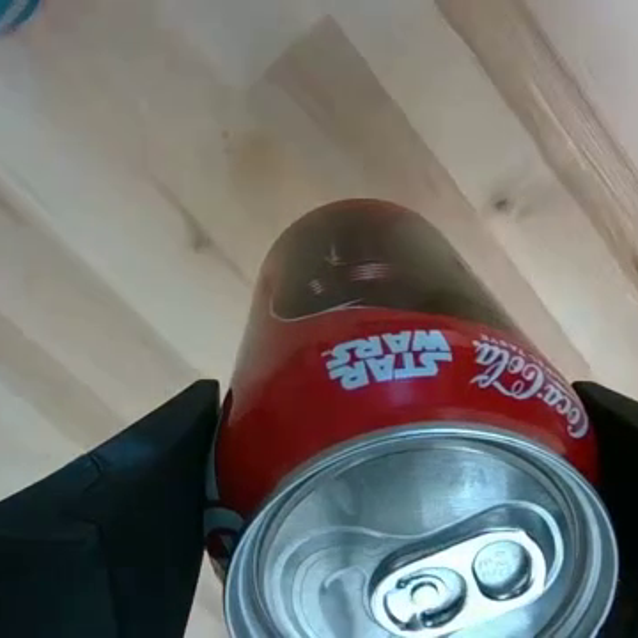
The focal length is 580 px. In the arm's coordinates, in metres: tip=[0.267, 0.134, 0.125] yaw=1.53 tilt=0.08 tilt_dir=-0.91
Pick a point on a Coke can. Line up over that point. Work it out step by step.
Coke can: at (408, 521)
Going straight down, the gripper lands at: (415, 410)
Gap right in the image ~ -0.002 m
Gap up in the image ~ 0.004 m
Image right, in the arm's axes = (cos(yaw), sin(yaw)) = (cos(1.53), sin(1.53)) = (0.041, 0.999)
Image up, in the arm's axes = (-sin(yaw), cos(yaw)) = (-0.999, 0.041)
Move = gap right * image right + gap up * image up = -0.002 * (0.041, 0.999) + 0.004 * (-0.999, 0.041) = (-0.004, -0.002) m
Goal = tip + move = (0.267, 0.134) + (-0.004, -0.002) = (0.263, 0.132) m
Length of the move = sqrt((-0.004)**2 + (-0.002)**2) = 0.004 m
Lined up before moving (within 0.02 m)? 0.004 < 0.02, so yes
